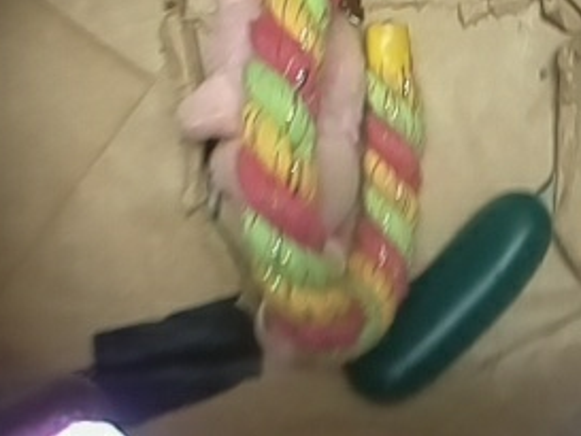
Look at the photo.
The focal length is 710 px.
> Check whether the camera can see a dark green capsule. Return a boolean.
true
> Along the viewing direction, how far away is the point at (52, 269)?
20.7cm
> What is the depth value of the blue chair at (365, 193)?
not in frame
